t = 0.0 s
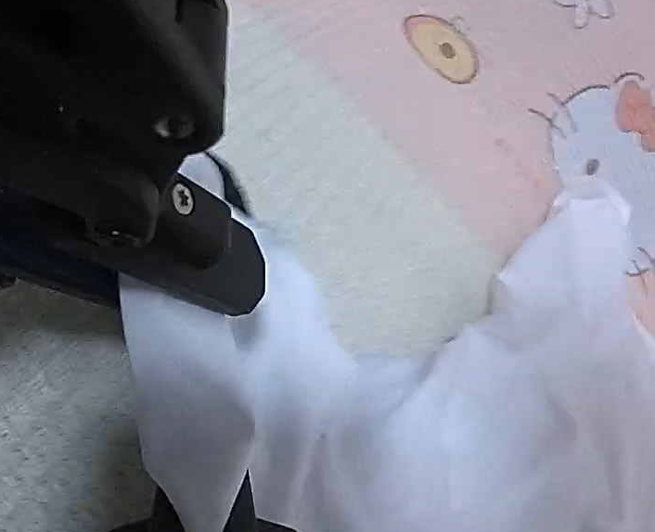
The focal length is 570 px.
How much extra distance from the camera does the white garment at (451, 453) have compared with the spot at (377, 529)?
Close to 4.2 cm.
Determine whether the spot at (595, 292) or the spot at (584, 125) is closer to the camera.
The closer one is the spot at (595, 292).
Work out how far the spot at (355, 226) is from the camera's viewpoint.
It's about 24.2 cm away.
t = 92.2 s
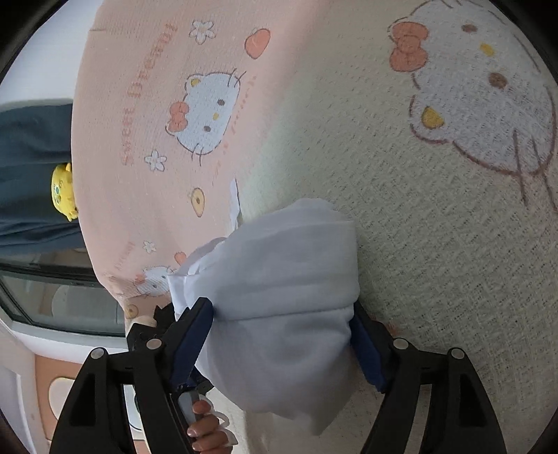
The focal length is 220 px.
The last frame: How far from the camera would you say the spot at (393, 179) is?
I'd estimate 10.3 cm.
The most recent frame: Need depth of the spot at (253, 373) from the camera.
It's roughly 10.3 cm from the lens.
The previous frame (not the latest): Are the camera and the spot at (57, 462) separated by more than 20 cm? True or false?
false
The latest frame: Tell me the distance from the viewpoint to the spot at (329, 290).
The spot at (329, 290) sits about 10.4 cm away.
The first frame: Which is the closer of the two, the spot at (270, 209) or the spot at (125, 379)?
The spot at (125, 379) is the nearer one.
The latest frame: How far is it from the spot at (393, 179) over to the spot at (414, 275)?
5.3 cm
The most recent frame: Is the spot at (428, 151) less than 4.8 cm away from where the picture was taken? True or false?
false
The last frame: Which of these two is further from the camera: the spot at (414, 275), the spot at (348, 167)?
The spot at (348, 167), I'd say.
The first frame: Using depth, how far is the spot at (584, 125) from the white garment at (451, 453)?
Approximately 32.4 cm.
